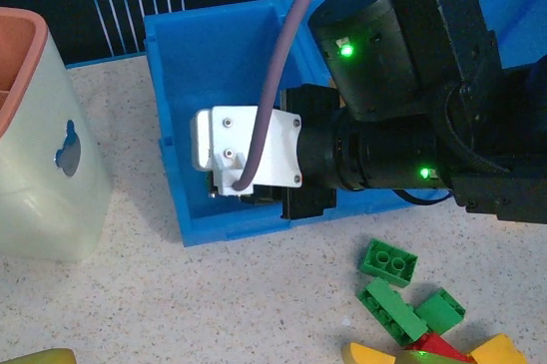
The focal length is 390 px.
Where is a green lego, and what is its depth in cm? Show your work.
Position in the image: (385, 261)
Opposite edges: (366, 254), (412, 273)
Size in the image = √((412 − 366)² + (273 − 254)²) = 50 px
Actual size ≈ 4.7 cm
Distance = focal length × actual size ÷ size in the image = 390 × 4.7 ÷ 50 = 36.7 cm
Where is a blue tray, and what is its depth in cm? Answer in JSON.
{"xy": [209, 54], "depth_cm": 45.5}
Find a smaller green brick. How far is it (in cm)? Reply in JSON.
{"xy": [441, 311], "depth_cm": 36.2}
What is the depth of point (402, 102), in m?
0.19
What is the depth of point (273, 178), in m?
0.27
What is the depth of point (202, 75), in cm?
47.9
